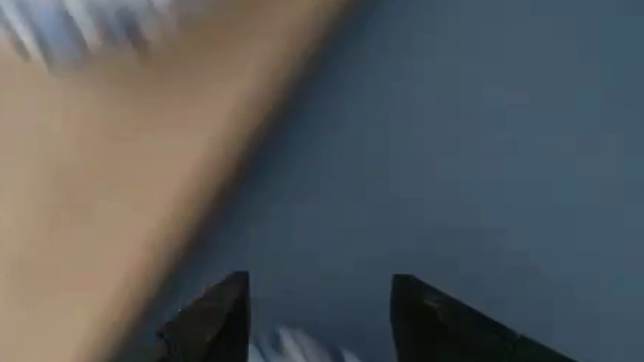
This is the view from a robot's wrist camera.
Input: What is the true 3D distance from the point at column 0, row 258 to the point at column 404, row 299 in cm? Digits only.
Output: 23.4
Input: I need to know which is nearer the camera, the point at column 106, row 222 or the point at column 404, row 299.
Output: point at column 404, row 299
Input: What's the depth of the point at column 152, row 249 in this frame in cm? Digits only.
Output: 20.9
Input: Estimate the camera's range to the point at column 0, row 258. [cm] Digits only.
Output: 23.5
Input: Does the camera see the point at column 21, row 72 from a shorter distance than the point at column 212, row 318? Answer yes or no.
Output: no
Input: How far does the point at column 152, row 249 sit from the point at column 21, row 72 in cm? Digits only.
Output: 11.7
